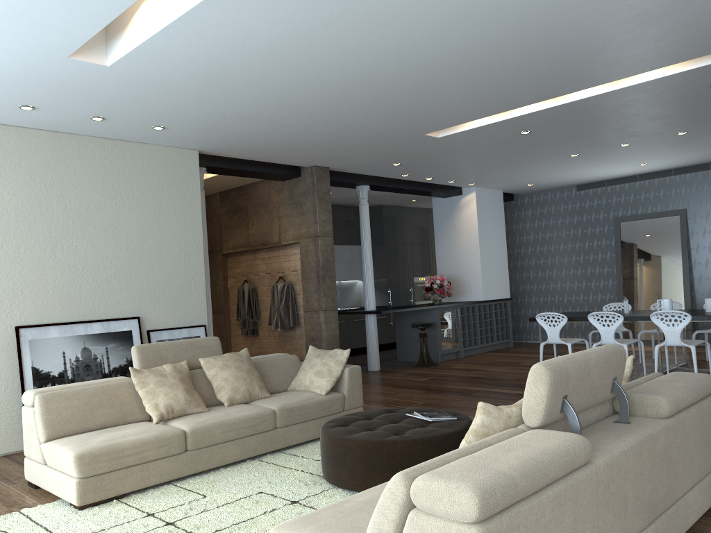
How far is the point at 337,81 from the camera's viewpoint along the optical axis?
506 centimetres

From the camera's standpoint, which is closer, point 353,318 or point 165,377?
point 165,377

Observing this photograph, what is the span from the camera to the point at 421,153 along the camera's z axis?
8.00 metres

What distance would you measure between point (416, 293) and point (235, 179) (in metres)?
5.59

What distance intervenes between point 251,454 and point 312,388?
0.91m

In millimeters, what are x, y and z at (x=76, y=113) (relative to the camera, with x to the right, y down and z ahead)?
(-2479, -1362, 5477)

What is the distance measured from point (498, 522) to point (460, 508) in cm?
13

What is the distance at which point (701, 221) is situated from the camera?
33.4ft

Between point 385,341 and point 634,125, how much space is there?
670 cm

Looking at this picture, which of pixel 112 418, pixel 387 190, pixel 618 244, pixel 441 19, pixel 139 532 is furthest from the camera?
pixel 618 244

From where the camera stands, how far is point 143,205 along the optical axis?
657cm

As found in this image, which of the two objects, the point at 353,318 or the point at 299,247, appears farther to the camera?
the point at 353,318

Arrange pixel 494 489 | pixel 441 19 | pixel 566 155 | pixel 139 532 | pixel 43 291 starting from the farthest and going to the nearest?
pixel 566 155, pixel 43 291, pixel 441 19, pixel 139 532, pixel 494 489

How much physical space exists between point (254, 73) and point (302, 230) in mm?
3931

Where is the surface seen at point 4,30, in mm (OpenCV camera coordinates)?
(-2151, -1445, 3774)

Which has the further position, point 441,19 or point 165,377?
point 165,377

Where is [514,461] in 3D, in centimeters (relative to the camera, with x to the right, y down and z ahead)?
(51, 63, 199)

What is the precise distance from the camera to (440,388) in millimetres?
7587

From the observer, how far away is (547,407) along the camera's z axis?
2429mm

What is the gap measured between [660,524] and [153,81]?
4.42 metres

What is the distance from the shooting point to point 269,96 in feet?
17.5

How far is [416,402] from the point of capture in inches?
265

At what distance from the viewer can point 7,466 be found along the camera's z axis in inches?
200
